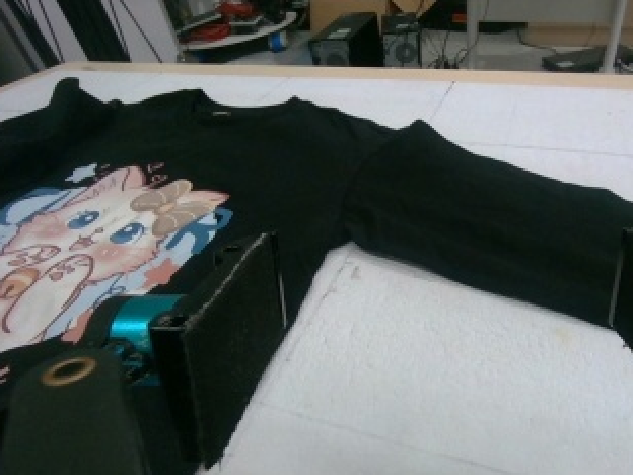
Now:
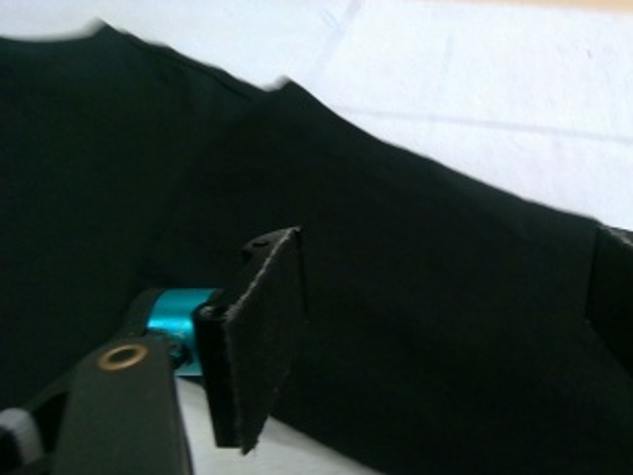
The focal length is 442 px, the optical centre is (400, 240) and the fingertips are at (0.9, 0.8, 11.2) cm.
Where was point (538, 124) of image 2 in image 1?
[573, 148]
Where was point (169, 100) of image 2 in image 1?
[341, 134]
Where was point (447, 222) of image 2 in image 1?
[516, 190]
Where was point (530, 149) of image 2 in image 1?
[568, 160]
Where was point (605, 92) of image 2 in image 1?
[618, 132]
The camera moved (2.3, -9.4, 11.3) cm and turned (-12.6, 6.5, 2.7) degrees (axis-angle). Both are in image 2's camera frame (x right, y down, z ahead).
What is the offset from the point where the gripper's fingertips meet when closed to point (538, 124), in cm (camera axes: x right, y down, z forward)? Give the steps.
In image 1: (573, 148)
Lens distortion: small
Without the rotation = (573, 148) rotated by (12.6, -6.5, -2.7) degrees = (521, 38)
Shift in y = 38 - 124 = -86 px
Pixels from centre = 38 - 240 = -202 px
Depth = (focal length · move down - pixels from centre · move ahead) / shift = (442 · (-9.4) - (-202) · 11.3) / (-86) = (-4154.8 - (-2282.6)) / (-86) = -1872.2 / (-86) = 21.8 cm
Right of the camera = (x - centre x) · depth / focal length = (538 - 400) · 21.8 / 442 = 6.8 cm
Down from the camera = (y - centre y) · depth / focal length = (124 - 240) · 21.8 / 442 = -5.7 cm
Offset = (right, down, depth) - fingertips = (6.8, -5.7, 21.8) - (0.9, 0.8, 11.2) = (5.9, -6.5, 10.6) cm
Between the fingers? no
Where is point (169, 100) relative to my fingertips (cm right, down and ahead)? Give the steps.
In image 1: (341, 134)
Lens distortion: small
Without the rotation = (341, 134) rotated by (12.6, -6.5, -2.7) degrees = (274, 24)
Shift in x = 274 - 169 = 105 px
Pixels from centre = 274 - 400 = -126 px
Depth = (focal length · move right - pixels from centre · move ahead) / shift = (442 · 2.3 - (-126) · 11.3) / 105 = (1016.6 - (-1423.8)) / 105 = 2440.4 / 105 = 23.2 cm
Right of the camera = (x - centre x) · depth / focal length = (169 - 400) · 23.2 / 442 = -12.1 cm
Down from the camera = (y - centre y) · depth / focal length = (100 - 240) · 23.2 / 442 = -7.3 cm
Offset = (right, down, depth) - fingertips = (-12.1, -7.3, 23.2) - (0.9, 0.8, 11.2) = (-13.0, -8.1, 12.0) cm
Between the fingers? no
